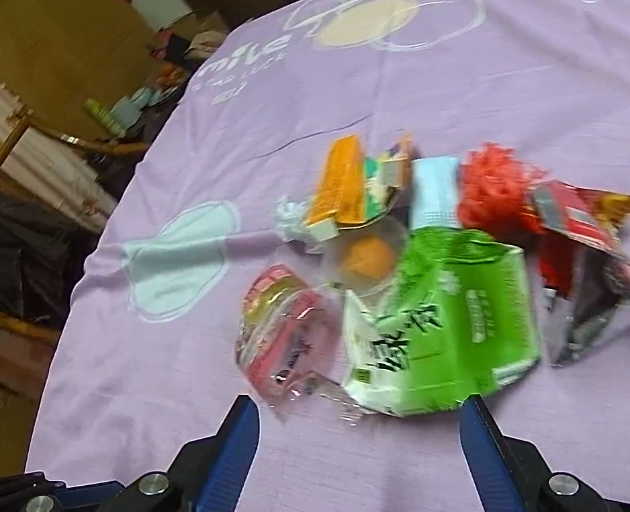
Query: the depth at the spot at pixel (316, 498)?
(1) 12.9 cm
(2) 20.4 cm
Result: (2)
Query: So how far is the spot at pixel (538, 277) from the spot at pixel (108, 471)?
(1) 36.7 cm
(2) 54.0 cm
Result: (1)
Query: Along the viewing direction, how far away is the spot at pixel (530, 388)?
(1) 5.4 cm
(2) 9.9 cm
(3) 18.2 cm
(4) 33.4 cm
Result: (3)
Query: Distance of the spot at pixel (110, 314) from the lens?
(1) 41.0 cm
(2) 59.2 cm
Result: (1)
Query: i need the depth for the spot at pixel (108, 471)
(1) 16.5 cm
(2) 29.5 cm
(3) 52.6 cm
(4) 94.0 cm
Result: (2)
